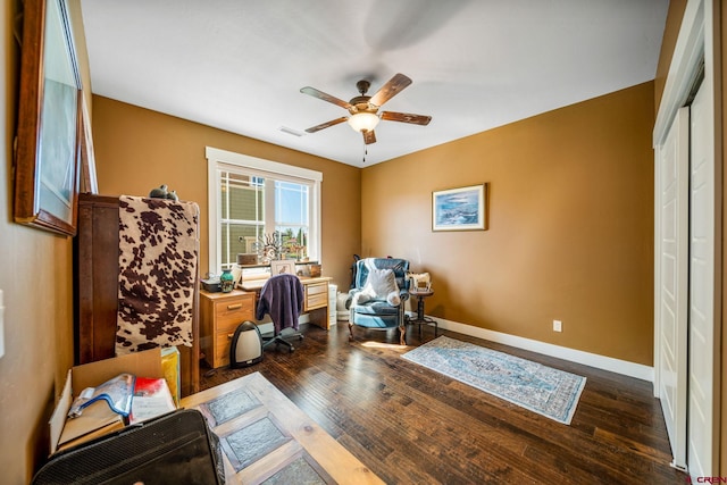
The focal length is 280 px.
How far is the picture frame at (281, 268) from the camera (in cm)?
358.0
